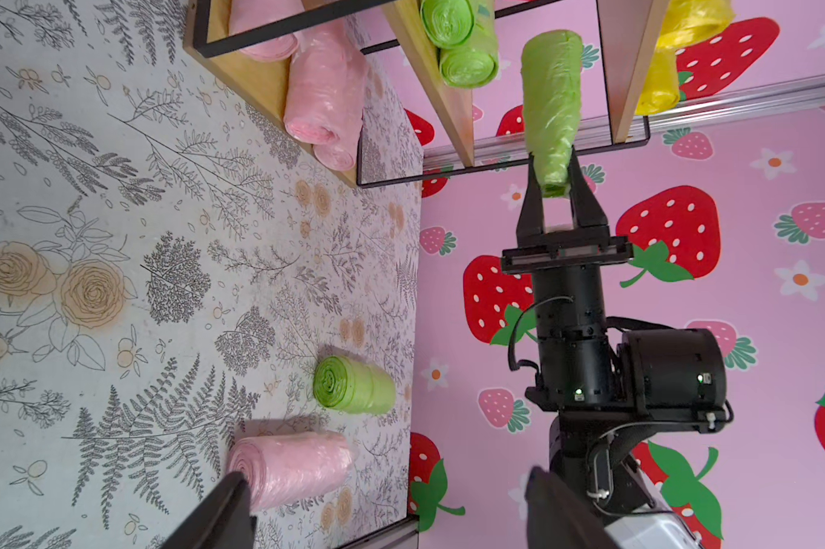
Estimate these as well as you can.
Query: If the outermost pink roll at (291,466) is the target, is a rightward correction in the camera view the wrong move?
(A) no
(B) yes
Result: (B) yes
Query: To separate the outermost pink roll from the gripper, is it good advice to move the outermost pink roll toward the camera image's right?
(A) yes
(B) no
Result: (B) no
